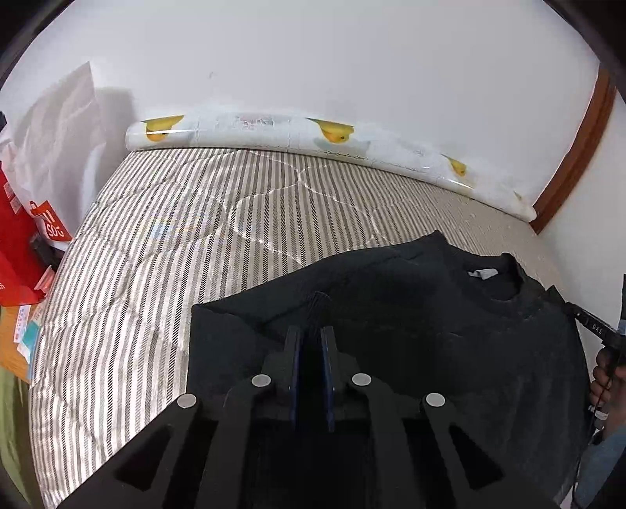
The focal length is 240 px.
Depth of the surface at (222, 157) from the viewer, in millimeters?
266 mm

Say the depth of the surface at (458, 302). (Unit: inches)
7.6 in

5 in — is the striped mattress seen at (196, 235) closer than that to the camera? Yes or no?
No

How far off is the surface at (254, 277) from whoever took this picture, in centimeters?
18.1 cm

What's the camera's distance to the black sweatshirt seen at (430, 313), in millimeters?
179 mm

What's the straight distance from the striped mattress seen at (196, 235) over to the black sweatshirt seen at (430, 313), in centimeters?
21.0 cm

